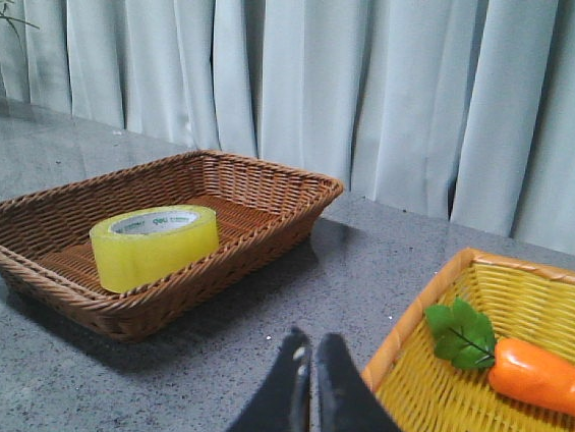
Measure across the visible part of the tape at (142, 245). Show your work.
Physical size ≈ 10.7 cm
Edge pixels: (96, 261), (216, 221)
Size in the image = sqrt((216 - 96)^2 + (261 - 221)^2) = 126 px
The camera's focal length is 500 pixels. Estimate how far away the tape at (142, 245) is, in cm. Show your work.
Depth = focal length * physical size / size in the image = 500 * 10.7 / 126 = 42.5 cm
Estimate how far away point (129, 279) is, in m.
0.421
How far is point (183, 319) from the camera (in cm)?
44.2
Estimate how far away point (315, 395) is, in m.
0.354
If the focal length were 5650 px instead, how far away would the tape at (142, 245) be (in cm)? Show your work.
Depth = focal length * physical size / size in the image = 5650 * 10.7 / 126 = 479.8 cm
